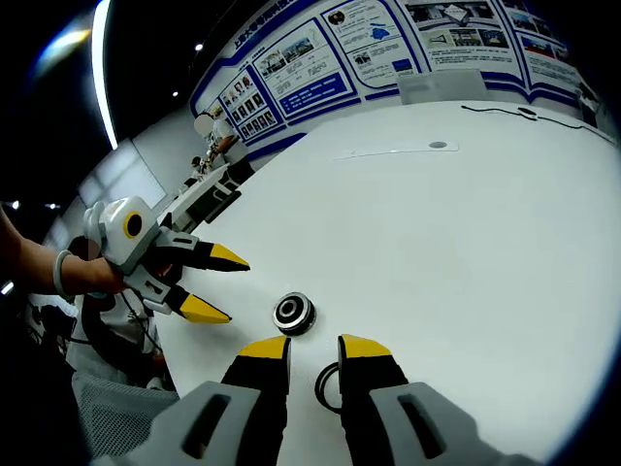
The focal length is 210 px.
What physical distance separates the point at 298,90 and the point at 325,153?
2149 millimetres

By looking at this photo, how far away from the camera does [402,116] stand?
24.00 inches

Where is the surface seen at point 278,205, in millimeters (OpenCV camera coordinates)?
(-76, -75, 434)

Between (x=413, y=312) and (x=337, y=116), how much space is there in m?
2.483

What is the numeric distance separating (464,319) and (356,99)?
2.339 metres

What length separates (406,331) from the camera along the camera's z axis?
0.143 meters

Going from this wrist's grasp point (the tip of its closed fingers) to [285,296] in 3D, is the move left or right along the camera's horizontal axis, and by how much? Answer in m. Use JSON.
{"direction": "left", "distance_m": 0.033}

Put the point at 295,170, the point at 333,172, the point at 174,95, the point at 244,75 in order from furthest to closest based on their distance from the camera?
the point at 174,95
the point at 244,75
the point at 295,170
the point at 333,172

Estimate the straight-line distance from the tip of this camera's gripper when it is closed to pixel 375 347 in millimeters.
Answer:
49

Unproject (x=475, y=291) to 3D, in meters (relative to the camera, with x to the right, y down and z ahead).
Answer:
(0.139, 0.044, 0.132)

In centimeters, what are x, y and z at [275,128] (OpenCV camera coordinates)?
(-58.5, -166.4, 270.6)

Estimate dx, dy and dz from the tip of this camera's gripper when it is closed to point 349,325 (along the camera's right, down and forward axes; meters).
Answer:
(0.028, 0.015, 0.045)

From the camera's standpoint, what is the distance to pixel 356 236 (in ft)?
0.833

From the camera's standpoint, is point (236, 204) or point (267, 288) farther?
point (236, 204)

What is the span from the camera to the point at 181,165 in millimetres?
3559

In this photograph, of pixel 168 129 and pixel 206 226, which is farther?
pixel 168 129

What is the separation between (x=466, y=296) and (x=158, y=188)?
4.800m

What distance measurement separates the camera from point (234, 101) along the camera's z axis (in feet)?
8.467

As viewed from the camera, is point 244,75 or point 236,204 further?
point 244,75

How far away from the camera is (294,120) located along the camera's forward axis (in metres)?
2.439

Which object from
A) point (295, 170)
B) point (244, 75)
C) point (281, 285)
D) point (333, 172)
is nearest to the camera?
point (281, 285)

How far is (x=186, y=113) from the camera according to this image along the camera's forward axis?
10.830 ft

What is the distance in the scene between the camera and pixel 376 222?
255mm

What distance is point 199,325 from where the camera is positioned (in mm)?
256

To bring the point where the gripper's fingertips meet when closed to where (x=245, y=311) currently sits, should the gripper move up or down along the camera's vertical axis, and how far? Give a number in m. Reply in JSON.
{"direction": "down", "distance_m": 0.028}

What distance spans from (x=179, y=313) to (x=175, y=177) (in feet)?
15.193

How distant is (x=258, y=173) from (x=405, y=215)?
2.206 ft
